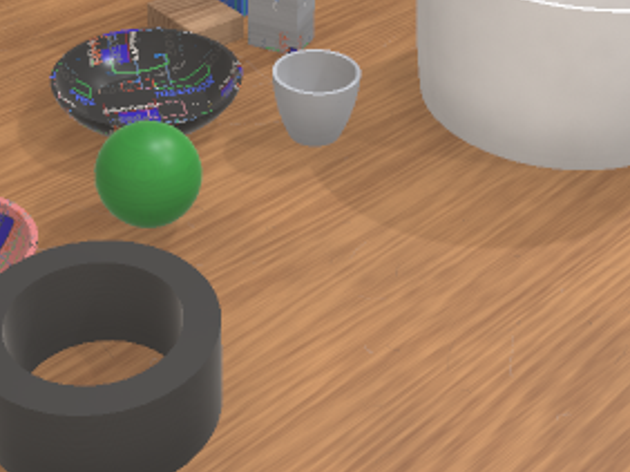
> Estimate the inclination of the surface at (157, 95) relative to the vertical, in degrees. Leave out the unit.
90
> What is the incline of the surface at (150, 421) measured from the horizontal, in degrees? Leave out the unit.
90
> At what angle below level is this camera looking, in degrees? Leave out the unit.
39
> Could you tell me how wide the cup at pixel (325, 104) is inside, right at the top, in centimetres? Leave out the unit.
4.6
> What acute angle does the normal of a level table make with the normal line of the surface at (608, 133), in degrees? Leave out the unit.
82
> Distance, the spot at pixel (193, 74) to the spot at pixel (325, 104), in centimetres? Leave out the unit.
11.4
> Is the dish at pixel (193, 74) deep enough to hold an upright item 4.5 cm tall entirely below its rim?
no
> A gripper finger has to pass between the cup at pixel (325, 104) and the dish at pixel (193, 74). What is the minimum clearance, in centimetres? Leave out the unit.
2.1
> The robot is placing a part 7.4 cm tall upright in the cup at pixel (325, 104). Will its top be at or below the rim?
no
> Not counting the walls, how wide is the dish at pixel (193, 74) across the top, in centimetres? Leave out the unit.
10.8
